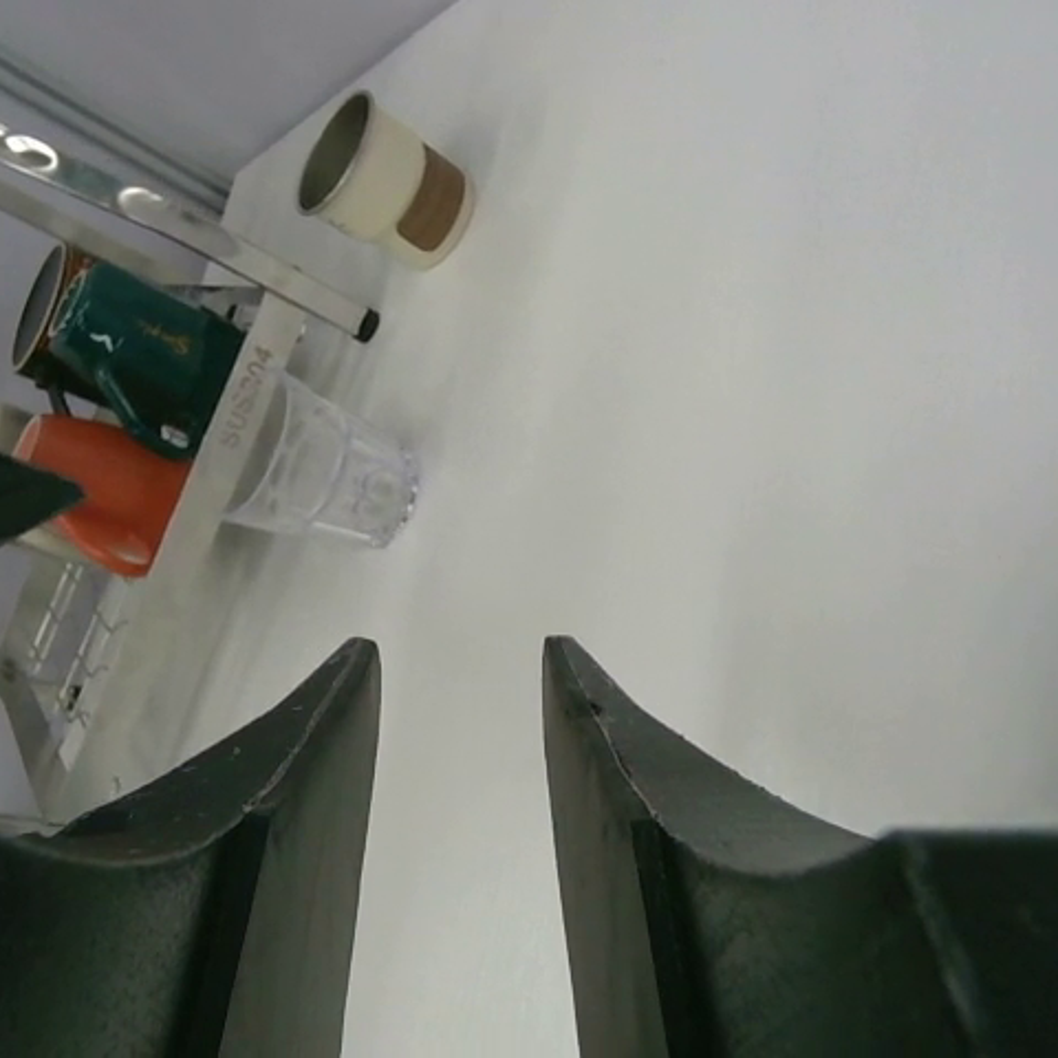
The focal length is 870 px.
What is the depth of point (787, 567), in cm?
29.0
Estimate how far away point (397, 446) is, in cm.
48.6
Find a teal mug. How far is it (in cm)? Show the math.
Location: (155, 353)
Edge pixels: (112, 409), (167, 294)
Size in the image = √((167 - 112)² + (409 - 294)²) = 127 px
Actual size ≈ 8.2 cm
Distance = focal length · actual size / size in the image = 870 · 8.2 / 127 = 56.2 cm
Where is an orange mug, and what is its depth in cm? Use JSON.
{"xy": [131, 486], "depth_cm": 55.3}
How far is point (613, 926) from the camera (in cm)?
7.7
